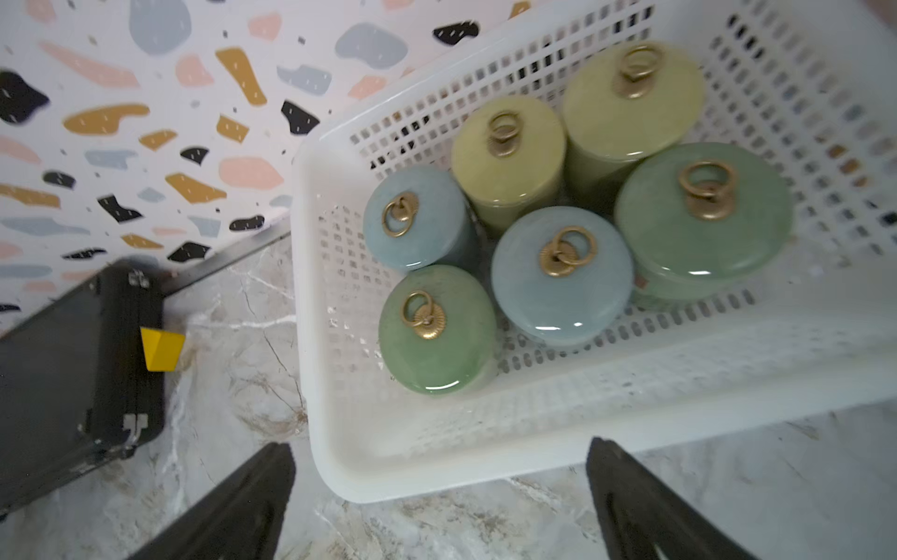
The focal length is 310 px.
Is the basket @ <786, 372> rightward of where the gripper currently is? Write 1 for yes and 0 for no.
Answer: 1
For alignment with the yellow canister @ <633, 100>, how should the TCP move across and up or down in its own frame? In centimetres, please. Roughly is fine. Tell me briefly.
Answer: It's 11 centimetres to the right and 9 centimetres up.
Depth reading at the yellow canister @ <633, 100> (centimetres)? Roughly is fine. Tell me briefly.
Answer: The yellow canister @ <633, 100> sits 19 centimetres from the camera.
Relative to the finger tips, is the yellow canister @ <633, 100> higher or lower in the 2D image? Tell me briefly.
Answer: In the 2D image, the yellow canister @ <633, 100> appears higher than the finger tips.
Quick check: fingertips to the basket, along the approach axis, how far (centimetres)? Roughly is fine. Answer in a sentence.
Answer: Projected onto the approach axis, the distance from the fingertips to the basket comes to 5 centimetres.
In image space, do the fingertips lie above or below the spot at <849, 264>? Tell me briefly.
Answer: In the image, the fingertips are below the spot at <849, 264>.
